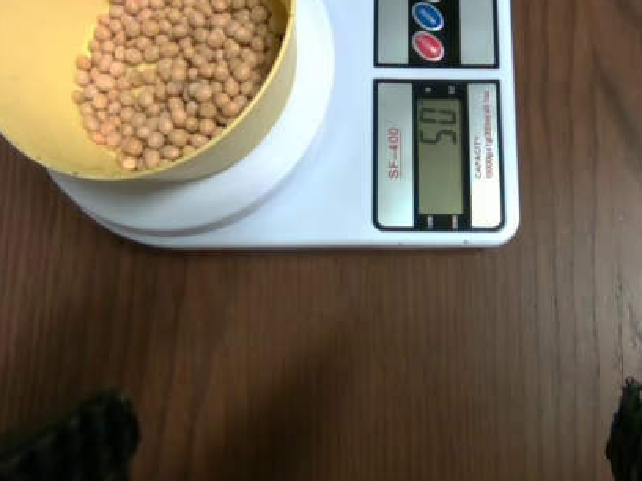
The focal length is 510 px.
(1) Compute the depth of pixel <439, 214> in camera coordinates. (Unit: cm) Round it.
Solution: 21 centimetres
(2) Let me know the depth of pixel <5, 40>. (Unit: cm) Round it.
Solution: 20 centimetres
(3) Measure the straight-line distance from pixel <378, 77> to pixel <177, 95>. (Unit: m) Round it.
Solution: 0.08 metres
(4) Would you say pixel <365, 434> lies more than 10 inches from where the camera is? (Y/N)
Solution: N
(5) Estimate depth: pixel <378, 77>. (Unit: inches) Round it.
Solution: 9 inches
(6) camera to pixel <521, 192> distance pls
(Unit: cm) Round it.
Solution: 22 centimetres
